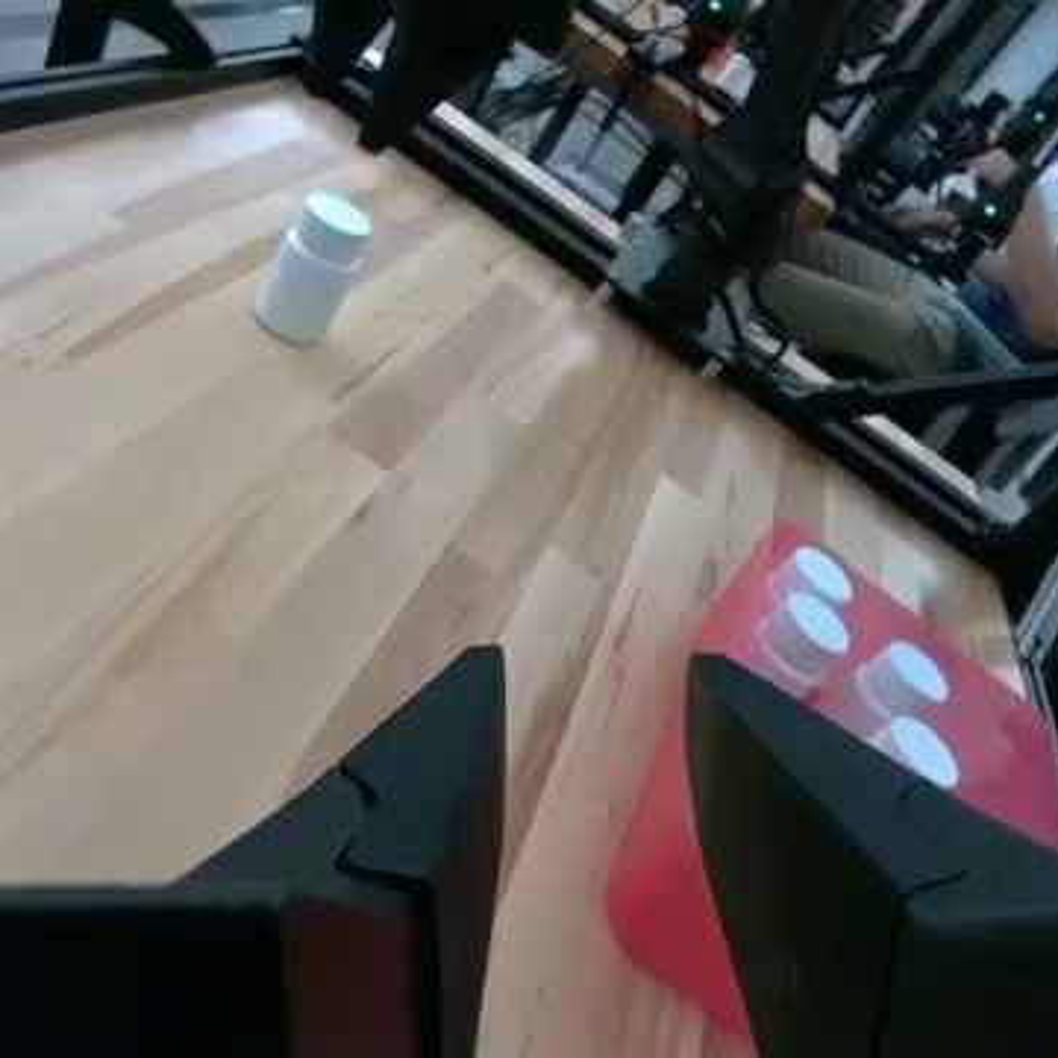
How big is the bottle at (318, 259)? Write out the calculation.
Real span ≈ 7.7 cm
Opposite edges: (280, 336), (347, 202)
Span in pixels = √((347 − 280)² + (336 − 202)²) = 150 px
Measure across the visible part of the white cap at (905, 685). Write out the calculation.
Real span ≈ 3.3 cm
Opposite edges: (875, 655), (927, 707)
Span in pixels = √((927 − 875)² + (707 − 655)²) = 74 px
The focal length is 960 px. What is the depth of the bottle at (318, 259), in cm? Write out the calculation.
Distance from the camera = focal length × real span ÷ span in pixels = 960 × 7.7 ÷ 150 = 49.3 cm
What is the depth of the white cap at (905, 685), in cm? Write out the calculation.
Distance from the camera = focal length × real span ÷ span in pixels = 960 × 3.3 ÷ 74 = 42.8 cm
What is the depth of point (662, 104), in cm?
167.7
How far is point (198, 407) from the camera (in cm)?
43.4
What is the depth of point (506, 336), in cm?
64.6
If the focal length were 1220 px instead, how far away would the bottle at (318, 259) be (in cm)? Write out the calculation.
Distance from the camera = focal length × real span ÷ span in pixels = 1220 × 7.7 ÷ 150 = 62.6 cm
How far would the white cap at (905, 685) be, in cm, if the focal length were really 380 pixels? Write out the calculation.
Distance from the camera = focal length × real span ÷ span in pixels = 380 × 3.3 ÷ 74 = 16.9 cm
